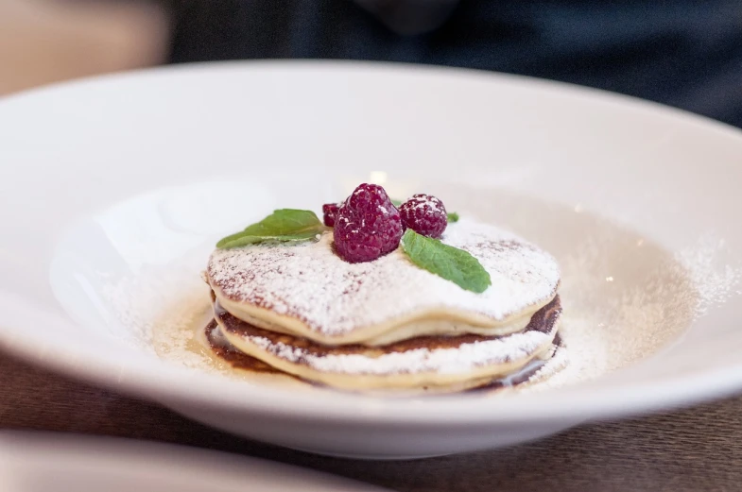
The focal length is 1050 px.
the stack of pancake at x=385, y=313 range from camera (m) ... 0.27
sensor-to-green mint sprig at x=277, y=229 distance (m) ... 0.32
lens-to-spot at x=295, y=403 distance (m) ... 0.21
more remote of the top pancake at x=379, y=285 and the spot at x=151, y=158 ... spot at x=151, y=158
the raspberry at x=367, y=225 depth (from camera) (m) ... 0.29
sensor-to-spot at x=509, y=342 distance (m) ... 0.28
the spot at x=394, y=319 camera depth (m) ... 0.27
